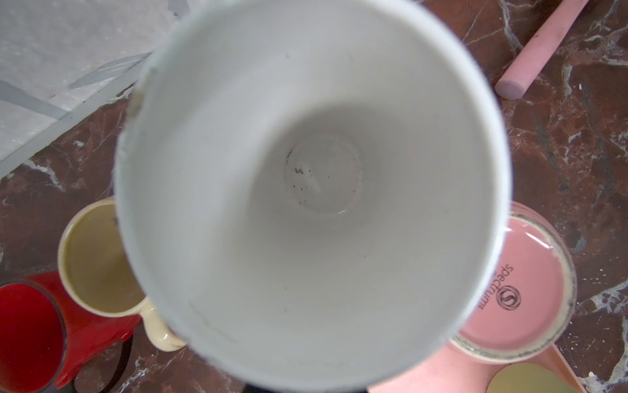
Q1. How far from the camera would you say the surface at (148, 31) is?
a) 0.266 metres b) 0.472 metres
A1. a

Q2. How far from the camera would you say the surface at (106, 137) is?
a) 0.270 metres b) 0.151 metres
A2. a

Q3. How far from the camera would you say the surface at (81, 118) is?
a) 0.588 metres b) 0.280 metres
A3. b

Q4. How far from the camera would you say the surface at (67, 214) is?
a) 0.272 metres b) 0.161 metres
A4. a

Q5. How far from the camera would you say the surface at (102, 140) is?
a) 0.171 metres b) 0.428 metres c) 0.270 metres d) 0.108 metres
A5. c

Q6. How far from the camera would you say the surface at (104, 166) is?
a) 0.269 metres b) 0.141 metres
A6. a

